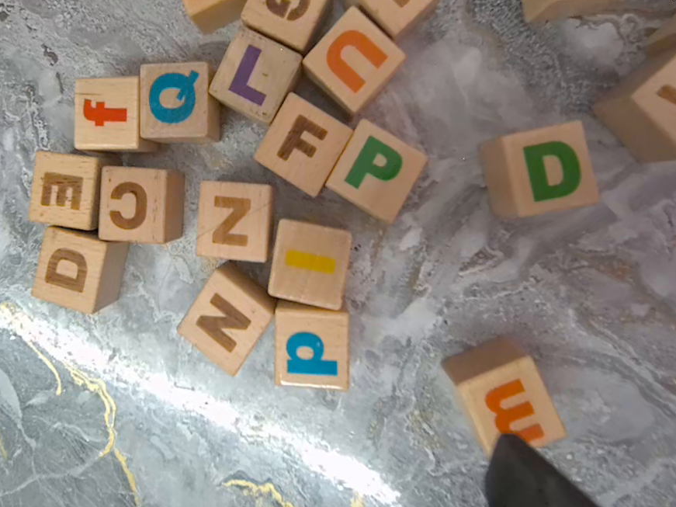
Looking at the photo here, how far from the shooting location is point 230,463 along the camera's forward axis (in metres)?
0.252

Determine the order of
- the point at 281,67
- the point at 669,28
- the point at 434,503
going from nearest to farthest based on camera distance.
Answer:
the point at 281,67 < the point at 669,28 < the point at 434,503

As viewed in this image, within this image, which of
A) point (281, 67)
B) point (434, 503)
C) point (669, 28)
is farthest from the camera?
point (434, 503)

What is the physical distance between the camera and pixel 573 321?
0.832 feet

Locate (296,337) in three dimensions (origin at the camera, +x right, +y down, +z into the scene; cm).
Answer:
(-1.8, 3.0, 21.8)

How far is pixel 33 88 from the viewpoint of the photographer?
22.9 cm

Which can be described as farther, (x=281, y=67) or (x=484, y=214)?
(x=484, y=214)

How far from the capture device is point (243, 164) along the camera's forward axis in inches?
9.42

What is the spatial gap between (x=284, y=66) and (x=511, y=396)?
0.146m

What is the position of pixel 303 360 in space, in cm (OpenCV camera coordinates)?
(-1.6, 3.9, 21.9)

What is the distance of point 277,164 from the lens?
0.210 meters

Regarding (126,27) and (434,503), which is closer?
(126,27)

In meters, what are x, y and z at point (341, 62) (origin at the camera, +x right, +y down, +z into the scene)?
(0.001, -0.072, 0.208)

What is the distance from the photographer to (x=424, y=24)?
238mm

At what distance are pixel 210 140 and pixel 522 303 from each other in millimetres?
149

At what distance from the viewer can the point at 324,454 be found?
0.254 meters

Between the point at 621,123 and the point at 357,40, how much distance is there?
4.34 inches

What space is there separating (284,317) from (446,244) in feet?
0.262

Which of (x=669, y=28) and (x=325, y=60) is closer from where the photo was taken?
(x=325, y=60)

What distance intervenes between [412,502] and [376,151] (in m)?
0.145

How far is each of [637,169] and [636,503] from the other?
127mm

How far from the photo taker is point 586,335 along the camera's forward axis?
0.254m

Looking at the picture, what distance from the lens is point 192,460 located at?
251 millimetres
